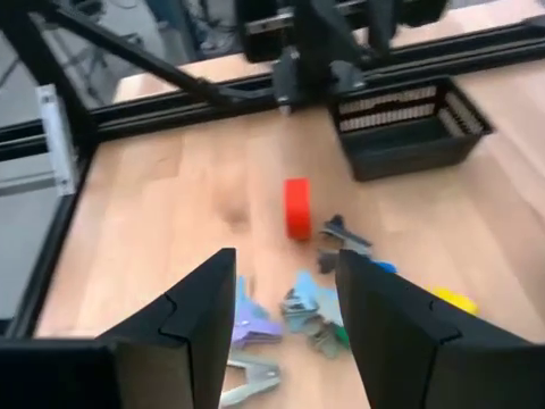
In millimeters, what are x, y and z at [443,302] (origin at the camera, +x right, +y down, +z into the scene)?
(34, 19, 74)

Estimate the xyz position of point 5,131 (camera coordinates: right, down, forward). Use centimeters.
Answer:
(-44.4, -12.1, 58.7)

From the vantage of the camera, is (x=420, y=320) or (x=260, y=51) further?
(x=260, y=51)

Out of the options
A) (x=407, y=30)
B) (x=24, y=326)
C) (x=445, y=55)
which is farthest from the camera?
(x=407, y=30)

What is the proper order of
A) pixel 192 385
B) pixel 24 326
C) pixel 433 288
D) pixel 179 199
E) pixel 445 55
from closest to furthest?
pixel 192 385, pixel 433 288, pixel 24 326, pixel 179 199, pixel 445 55

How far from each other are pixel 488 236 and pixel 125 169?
0.450m

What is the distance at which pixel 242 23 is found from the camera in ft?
1.017

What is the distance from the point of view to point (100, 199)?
1.573ft

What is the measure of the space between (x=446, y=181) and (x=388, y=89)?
0.438 ft

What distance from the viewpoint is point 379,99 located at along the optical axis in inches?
18.34

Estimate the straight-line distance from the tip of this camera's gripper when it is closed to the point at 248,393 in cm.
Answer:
21.7

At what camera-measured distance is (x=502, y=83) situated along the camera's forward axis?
0.512 m

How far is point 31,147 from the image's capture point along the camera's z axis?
0.557m

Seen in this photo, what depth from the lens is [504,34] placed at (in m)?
0.553

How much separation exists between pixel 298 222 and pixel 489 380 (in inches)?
12.18

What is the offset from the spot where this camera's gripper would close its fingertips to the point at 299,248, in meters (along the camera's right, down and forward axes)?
(0.022, 0.027, 0.277)

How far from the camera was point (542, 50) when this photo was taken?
527mm

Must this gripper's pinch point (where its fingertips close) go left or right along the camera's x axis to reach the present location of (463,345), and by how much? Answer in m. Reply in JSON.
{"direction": "right", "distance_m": 0.024}

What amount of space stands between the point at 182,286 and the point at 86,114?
54.8 cm

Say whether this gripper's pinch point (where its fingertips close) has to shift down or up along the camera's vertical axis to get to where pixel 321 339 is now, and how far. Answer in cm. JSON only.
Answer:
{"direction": "down", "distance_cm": 9.6}

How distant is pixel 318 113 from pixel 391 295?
477mm

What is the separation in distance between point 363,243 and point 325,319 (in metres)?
0.102

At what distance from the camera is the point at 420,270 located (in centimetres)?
35.2

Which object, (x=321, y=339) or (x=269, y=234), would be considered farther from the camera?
(x=269, y=234)

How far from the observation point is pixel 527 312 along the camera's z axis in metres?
0.315

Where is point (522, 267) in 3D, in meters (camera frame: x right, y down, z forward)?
(0.226, 0.057, 0.341)

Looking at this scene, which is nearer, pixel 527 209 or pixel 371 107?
pixel 527 209
